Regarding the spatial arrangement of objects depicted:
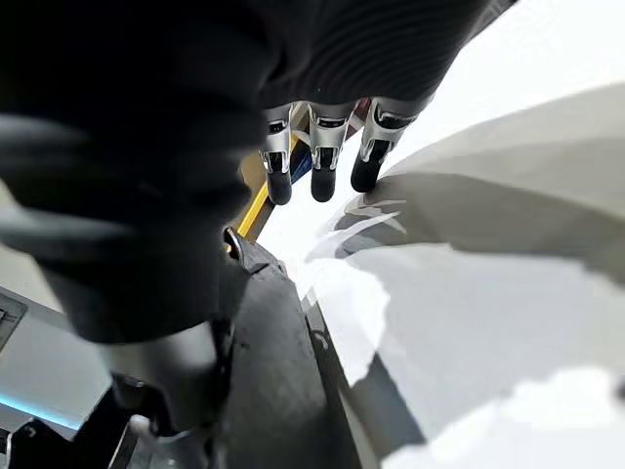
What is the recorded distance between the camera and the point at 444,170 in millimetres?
102

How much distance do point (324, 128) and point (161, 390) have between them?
9.7cm

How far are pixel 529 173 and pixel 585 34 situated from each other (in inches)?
1.78

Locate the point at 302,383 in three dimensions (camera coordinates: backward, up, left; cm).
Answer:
(-7.6, -3.6, 0.0)

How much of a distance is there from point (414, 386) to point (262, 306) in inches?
1.85

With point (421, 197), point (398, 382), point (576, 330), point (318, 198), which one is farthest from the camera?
point (318, 198)

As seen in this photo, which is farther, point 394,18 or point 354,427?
point 354,427

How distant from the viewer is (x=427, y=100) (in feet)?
0.26

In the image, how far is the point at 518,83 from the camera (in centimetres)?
8.9

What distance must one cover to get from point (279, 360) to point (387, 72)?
0.07 m

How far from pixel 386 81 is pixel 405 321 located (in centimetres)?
6.2

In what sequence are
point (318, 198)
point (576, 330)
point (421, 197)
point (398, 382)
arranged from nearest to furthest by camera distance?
point (576, 330)
point (398, 382)
point (421, 197)
point (318, 198)

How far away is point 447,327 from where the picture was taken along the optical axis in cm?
7.1

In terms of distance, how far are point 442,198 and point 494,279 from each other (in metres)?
0.04

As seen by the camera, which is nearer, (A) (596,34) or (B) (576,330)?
(B) (576,330)

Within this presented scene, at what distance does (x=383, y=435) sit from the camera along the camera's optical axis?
6.7 centimetres

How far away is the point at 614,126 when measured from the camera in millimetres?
58

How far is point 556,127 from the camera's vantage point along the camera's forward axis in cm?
7.1

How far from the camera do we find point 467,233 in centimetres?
8.1

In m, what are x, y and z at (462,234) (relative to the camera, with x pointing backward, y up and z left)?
(-0.082, 0.003, -0.045)

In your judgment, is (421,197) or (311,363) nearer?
(311,363)

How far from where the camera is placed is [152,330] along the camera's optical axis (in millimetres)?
61

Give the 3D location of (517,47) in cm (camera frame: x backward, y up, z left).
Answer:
(-10.0, 6.9, -7.5)
